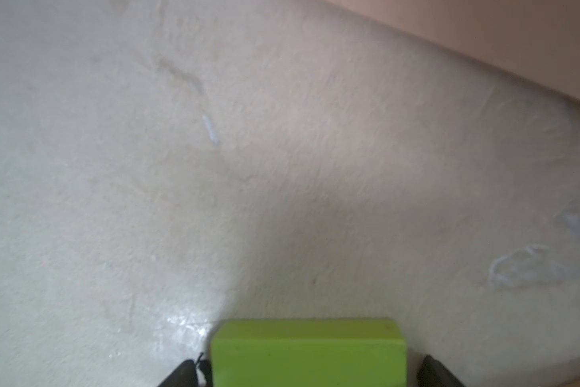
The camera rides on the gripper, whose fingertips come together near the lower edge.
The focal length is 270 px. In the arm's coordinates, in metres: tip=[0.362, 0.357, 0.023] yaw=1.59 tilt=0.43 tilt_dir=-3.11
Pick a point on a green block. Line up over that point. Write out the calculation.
Green block: at (303, 375)
Where the gripper would land: (312, 383)
Offset right in the image: about -0.003 m
Offset up in the image: about 0.008 m
Image right, in the arm's axes = (cos(yaw), sin(yaw)) = (cos(1.59), sin(1.59)) = (-0.019, 1.000)
Image up, in the arm's axes = (-sin(yaw), cos(yaw)) = (-1.000, -0.019)
Move = offset right * image right + offset up * image up = -0.003 * (-0.019, 1.000) + 0.008 * (-1.000, -0.019) = (-0.008, -0.003) m
New position = tip + move = (0.362, 0.357) + (-0.008, -0.003) = (0.354, 0.354) m
Length of the move = sqrt((-0.008)^2 + (-0.003)^2) = 0.009 m
Lined up already (within 0.02 m)? 0.009 < 0.02, so yes
